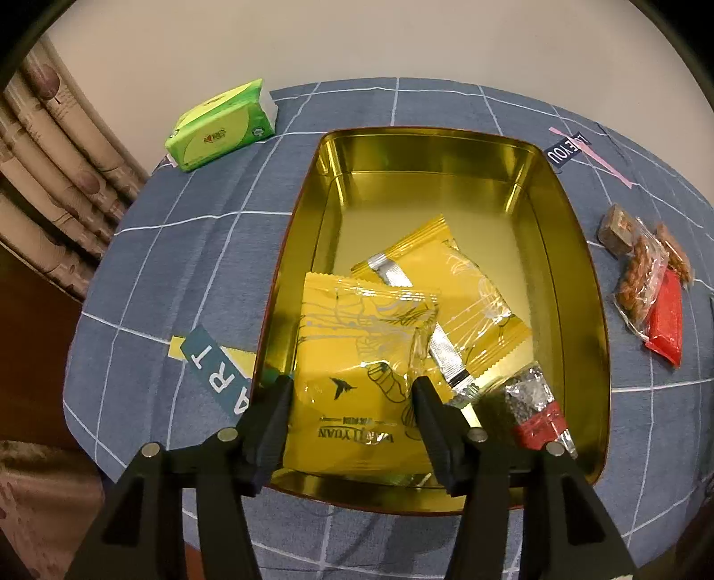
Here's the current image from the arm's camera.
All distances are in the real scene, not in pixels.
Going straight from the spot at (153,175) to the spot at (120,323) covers 26.4 centimetres.
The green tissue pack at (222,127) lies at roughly 24.1 centimetres from the camera.
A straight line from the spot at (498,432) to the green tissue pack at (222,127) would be 37.9 centimetres long.
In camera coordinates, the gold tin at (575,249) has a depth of 12.5 centimetres.
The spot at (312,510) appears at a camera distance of 13.0 centimetres.
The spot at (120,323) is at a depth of 20.9 centimetres.
